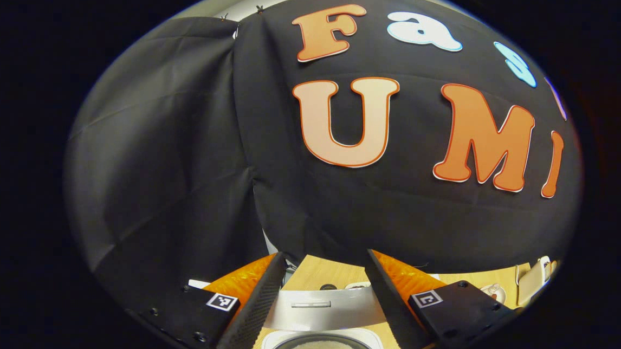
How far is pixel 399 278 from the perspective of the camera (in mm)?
83

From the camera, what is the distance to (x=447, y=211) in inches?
14.74

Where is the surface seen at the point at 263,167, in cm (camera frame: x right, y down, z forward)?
(-20.6, -3.5, 74.1)

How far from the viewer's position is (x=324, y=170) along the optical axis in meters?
0.57

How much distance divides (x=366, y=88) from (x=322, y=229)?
61.2cm

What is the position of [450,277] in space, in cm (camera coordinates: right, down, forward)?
(50.7, 42.1, 36.5)

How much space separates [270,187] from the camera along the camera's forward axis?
2.539 feet

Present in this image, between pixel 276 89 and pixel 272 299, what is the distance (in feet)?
2.25

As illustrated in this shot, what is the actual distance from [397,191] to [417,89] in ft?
1.09

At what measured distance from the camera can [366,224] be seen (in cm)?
54.0

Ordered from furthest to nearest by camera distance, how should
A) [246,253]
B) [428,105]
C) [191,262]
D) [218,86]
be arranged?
[246,253]
[218,86]
[191,262]
[428,105]

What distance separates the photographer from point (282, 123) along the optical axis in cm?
63.3

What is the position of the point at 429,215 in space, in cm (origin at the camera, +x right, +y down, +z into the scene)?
(35.1, 13.4, 40.8)

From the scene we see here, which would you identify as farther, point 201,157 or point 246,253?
point 246,253

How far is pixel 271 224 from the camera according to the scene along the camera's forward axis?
87.4 cm

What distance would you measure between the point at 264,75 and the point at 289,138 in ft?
1.06

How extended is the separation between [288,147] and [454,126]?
0.58 meters

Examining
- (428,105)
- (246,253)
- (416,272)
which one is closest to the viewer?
(416,272)

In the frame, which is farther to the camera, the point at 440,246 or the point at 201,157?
the point at 201,157

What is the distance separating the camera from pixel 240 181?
2.418 ft

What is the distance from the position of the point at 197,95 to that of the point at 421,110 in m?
0.73

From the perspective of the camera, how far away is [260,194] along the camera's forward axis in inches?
31.74
